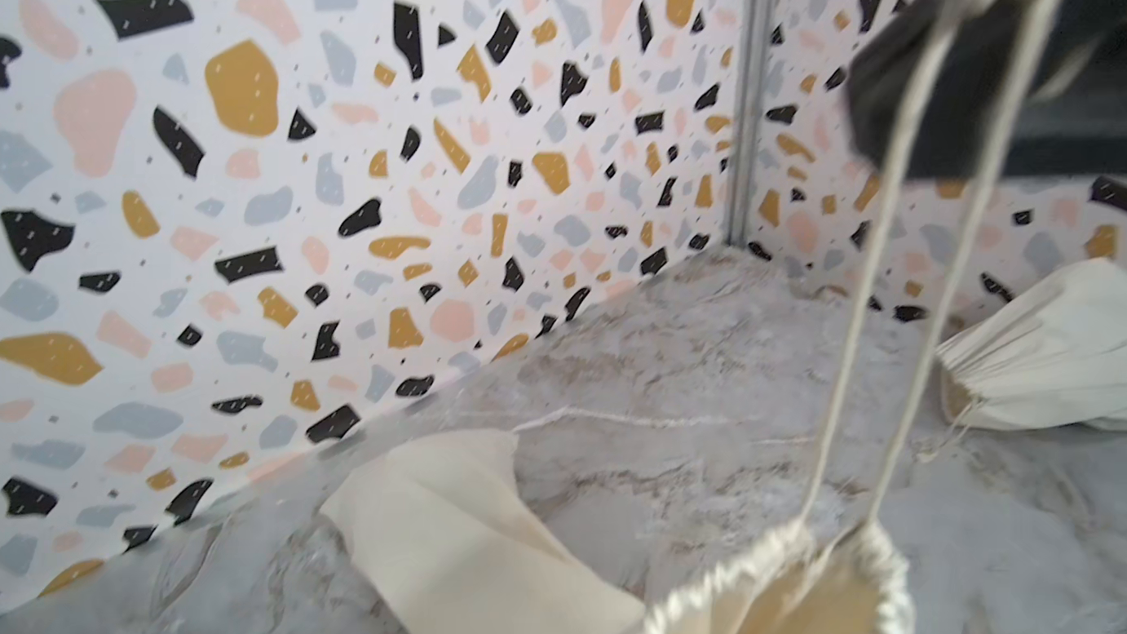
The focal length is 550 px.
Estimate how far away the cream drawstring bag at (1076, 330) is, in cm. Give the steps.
Actual size ≈ 14.6 cm
Edges: (1072, 423), (1079, 263)
Apparent size = √((1079 − 1072)² + (423 − 263)²) = 160 px
Depth = focal length × actual size / apparent size = 550 × 14.6 / 160 = 50.2 cm
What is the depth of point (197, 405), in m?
0.50
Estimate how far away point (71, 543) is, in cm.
48.3
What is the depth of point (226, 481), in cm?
55.1
